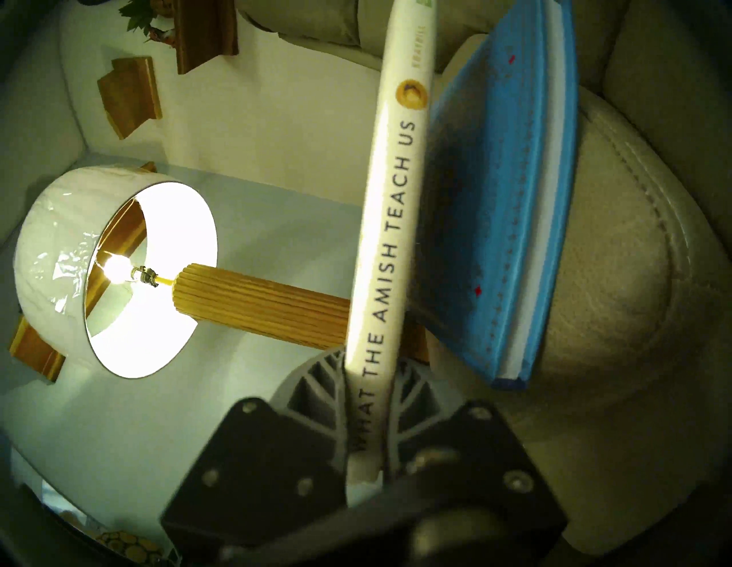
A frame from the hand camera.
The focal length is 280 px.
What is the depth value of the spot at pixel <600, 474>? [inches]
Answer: 3.9
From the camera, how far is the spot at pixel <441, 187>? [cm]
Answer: 16.4
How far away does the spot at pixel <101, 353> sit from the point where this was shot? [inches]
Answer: 18.8
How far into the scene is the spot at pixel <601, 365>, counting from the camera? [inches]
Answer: 3.2
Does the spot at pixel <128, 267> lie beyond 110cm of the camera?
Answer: no
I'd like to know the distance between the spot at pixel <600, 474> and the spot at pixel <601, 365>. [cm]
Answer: 7.1
